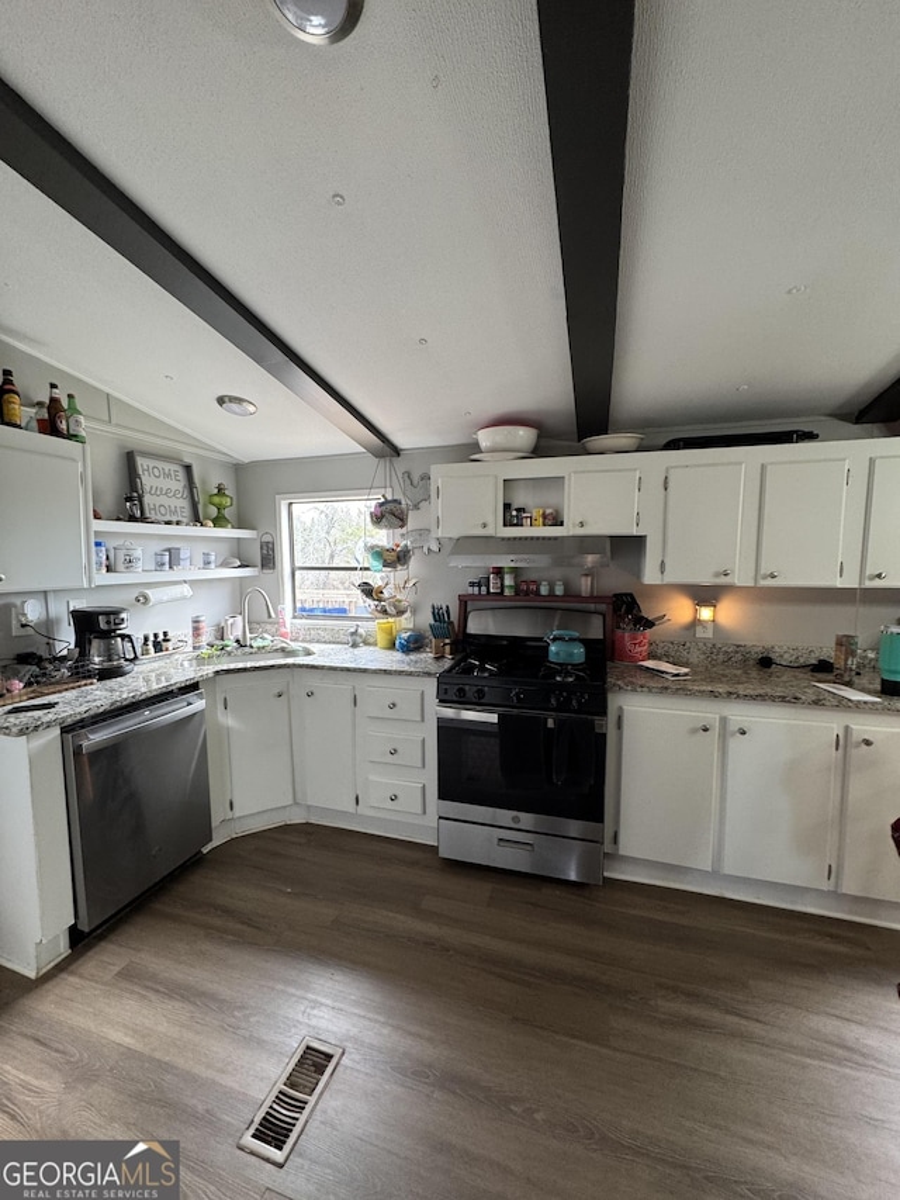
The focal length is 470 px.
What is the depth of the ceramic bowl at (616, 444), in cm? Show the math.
Opposite edges: (581, 444), (643, 439)
True span ≈ 33.4 cm
Apparent span = √((643 - 581)² + (444 - 439)²) = 62 px
Depth = focal length · true span / apparent span = 470 · 33.4 / 62 = 253.2 cm
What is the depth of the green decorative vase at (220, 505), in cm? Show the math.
Opposite edges: (220, 482), (220, 528)
True span ≈ 31.4 cm
Apparent span = 528 - 482 = 46 px
Depth = focal length · true span / apparent span = 470 · 31.4 / 46 = 320.8 cm
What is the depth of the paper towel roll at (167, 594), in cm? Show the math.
Opposite edges: (135, 599), (192, 589)
True span ≈ 34.4 cm
Apparent span = √((192 - 135)² + (599 - 589)²) = 58 px
Depth = focal length · true span / apparent span = 470 · 34.4 / 58 = 278.8 cm
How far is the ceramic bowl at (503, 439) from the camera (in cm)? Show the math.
Opposite edges: (476, 438), (537, 440)
True span ≈ 34.2 cm
Apparent span = √((537 - 476)² + (440 - 438)²) = 61 px
Depth = focal length · true span / apparent span = 470 · 34.2 / 61 = 263.5 cm
